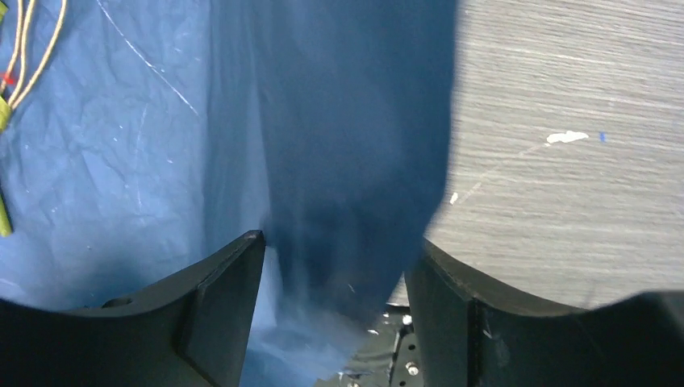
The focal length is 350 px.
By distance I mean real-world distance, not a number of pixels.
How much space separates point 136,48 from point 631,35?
311 mm

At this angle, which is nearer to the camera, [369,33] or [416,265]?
[416,265]

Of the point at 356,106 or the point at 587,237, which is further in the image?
the point at 587,237

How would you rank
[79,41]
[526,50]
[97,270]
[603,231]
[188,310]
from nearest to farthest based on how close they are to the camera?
[188,310] < [79,41] < [526,50] < [97,270] < [603,231]

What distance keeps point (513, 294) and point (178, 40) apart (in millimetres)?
214

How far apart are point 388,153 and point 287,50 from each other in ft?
0.286

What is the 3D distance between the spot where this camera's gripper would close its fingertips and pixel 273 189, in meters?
0.078

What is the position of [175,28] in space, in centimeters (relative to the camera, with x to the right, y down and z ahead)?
(-9.4, -9.8, 20.0)

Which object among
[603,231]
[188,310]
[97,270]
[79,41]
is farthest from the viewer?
[603,231]

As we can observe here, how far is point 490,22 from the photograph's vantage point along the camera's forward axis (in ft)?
0.706

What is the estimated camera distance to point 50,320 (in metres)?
0.043

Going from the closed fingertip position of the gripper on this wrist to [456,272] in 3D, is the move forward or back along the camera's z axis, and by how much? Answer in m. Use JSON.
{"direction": "back", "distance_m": 0.053}

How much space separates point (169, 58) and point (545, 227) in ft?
0.950

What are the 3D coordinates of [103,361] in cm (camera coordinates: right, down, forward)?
(-3.7, 2.6, 5.4)

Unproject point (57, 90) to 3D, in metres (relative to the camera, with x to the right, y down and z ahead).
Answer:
(-0.167, -0.064, 0.206)

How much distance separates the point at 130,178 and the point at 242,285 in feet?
0.514

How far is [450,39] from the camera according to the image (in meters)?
0.217

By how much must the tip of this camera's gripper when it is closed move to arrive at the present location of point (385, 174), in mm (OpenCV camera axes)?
(34, -33, 76)

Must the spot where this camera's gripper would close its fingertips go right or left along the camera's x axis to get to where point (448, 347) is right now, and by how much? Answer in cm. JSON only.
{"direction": "right", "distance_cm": 3.2}

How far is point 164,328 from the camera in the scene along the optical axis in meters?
0.066

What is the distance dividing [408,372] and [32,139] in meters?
0.323

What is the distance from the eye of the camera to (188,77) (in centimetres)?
21.0

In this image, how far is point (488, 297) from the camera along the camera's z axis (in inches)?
3.05

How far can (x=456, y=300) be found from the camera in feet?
0.275

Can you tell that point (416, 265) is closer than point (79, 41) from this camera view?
Yes

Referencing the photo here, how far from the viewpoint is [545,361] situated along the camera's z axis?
0.176 ft

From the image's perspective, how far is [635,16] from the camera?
222 mm
